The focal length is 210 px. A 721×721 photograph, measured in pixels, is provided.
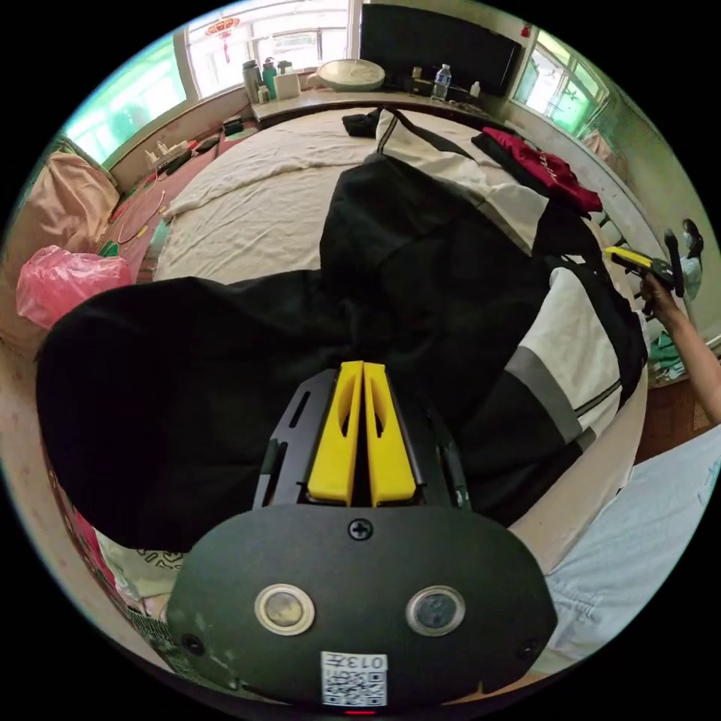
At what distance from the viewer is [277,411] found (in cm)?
15.7

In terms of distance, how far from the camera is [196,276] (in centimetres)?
21.7

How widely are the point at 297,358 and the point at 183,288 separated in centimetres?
13.0

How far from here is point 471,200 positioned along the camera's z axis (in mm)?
227

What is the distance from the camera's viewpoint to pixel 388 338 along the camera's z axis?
186mm

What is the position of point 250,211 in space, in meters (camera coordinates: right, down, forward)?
(-0.175, -0.238, 0.245)

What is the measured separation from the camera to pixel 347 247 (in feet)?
0.608

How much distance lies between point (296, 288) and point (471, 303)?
18.0 centimetres

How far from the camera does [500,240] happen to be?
22.9 cm

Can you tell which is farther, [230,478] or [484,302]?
[484,302]

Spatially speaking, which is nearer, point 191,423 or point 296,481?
point 296,481

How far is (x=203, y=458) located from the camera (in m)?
0.136

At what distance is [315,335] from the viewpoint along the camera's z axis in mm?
175

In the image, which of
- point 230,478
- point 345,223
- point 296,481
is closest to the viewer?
point 296,481

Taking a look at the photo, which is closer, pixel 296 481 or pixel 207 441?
pixel 296 481

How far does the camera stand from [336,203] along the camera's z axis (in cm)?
19.0

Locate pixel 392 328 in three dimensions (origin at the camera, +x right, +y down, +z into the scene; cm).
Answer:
(2.6, -3.4, 18.9)

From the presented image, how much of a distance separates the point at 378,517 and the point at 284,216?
339mm

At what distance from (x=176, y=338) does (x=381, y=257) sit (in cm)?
20.6

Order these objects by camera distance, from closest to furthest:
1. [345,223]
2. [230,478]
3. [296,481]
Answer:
[296,481] → [230,478] → [345,223]

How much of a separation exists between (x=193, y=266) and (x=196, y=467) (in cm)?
26.4

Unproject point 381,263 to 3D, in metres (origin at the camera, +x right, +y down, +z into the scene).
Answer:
(0.016, -0.094, 0.179)

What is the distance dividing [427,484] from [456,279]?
21.1 centimetres
